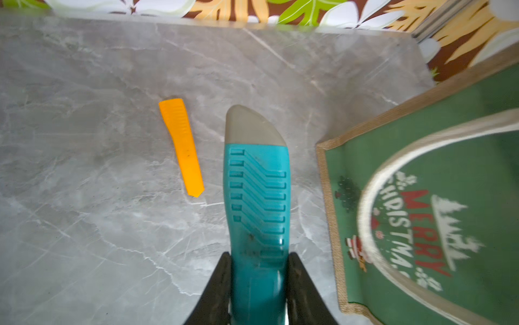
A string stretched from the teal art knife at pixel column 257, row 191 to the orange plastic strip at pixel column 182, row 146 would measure 20.7 cm.
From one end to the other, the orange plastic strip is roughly 13.7 cm.
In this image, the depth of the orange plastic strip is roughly 25.9 cm.
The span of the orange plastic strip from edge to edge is 2.8 cm.
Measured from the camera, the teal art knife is 8.6 cm away.
